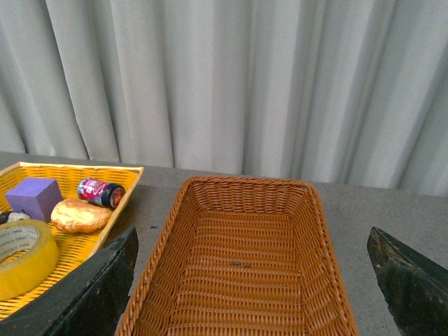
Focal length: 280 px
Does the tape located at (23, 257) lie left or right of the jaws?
The tape located at (23, 257) lies to the gripper's left.
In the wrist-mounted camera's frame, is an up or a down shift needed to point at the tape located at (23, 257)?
To be aimed dead at the tape located at (23, 257), I should move in my camera view down.
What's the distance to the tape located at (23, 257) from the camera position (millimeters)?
The tape located at (23, 257) has a depth from the camera of 381 millimeters.
